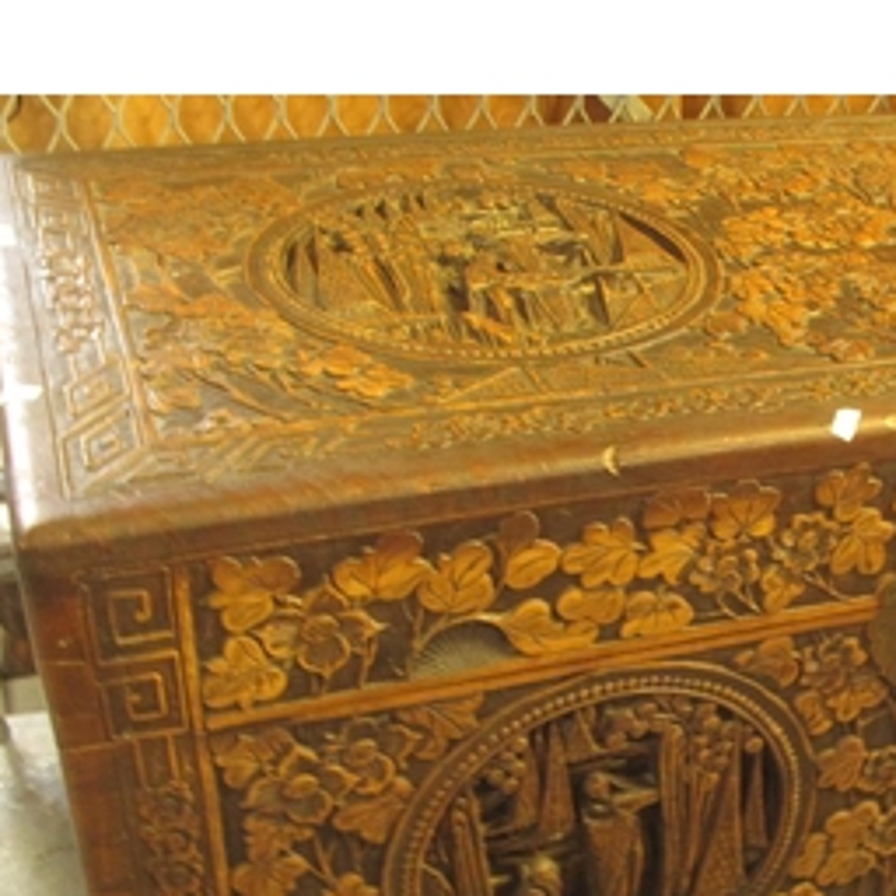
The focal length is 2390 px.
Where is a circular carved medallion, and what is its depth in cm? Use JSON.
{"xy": [481, 271], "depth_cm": 147.8}
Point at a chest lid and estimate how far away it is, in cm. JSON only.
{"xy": [670, 309], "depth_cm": 146.1}
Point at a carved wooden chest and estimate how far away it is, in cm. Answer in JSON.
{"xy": [726, 589], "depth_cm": 139.5}
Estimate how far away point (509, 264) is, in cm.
148.9
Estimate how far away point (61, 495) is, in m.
1.25
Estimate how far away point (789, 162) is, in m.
1.67
